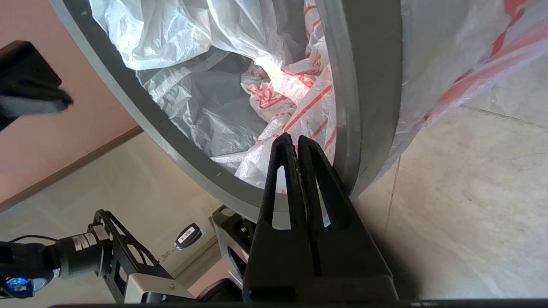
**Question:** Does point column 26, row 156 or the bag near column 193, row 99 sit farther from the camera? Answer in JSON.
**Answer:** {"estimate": "point column 26, row 156"}

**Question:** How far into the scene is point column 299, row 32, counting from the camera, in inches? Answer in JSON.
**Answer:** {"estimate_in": 9.1}

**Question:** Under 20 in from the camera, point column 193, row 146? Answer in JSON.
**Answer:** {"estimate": true}

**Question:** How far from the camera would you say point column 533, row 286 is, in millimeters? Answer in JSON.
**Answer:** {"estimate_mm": 394}

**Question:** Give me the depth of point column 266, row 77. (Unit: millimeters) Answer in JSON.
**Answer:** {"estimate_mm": 251}

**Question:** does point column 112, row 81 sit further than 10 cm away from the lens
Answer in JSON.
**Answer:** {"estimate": true}

